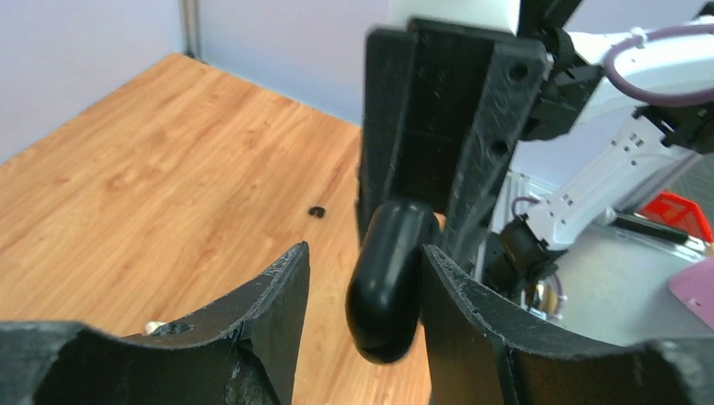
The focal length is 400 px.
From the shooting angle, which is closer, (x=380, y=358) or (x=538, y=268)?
(x=380, y=358)

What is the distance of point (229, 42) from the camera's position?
0.89m

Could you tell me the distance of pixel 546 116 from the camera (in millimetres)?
279

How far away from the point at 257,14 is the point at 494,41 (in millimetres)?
775

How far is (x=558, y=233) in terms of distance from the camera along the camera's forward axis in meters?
0.53

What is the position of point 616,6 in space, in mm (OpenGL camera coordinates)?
(407, 307, -613)

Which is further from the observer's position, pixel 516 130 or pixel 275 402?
pixel 516 130

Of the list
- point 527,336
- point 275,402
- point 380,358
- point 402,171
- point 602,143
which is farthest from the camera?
point 602,143

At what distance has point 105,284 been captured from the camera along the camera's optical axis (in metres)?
0.52

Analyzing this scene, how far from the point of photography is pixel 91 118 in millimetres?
702

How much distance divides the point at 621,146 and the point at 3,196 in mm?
817

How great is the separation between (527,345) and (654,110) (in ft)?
1.62

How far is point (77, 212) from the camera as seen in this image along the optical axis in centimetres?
58.1

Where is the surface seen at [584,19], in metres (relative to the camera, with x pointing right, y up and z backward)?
(0.370, 0.296, -0.637)

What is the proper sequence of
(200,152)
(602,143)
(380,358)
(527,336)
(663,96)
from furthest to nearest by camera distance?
(602,143), (200,152), (663,96), (380,358), (527,336)

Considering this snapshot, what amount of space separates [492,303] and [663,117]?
0.47m

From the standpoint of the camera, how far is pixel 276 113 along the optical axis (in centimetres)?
82.2

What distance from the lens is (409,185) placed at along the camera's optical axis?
0.727 ft

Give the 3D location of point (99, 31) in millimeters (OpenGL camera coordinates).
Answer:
(-432, 288, -679)

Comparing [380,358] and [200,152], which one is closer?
[380,358]

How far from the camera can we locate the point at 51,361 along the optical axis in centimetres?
3.3

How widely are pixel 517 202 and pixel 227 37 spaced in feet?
2.34

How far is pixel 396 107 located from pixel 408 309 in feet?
0.29
